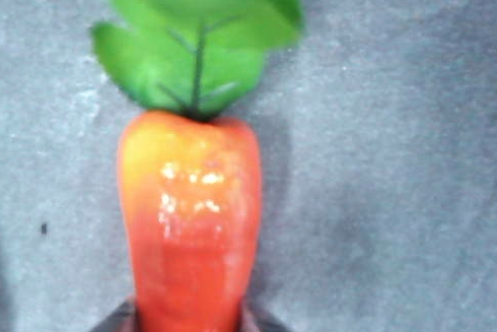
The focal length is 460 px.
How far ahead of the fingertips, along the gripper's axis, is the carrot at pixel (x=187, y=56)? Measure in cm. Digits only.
1.8

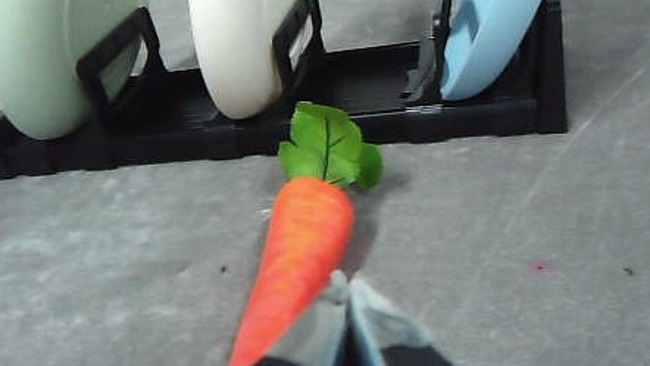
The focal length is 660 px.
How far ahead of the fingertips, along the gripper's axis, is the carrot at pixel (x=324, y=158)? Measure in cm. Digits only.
20.5

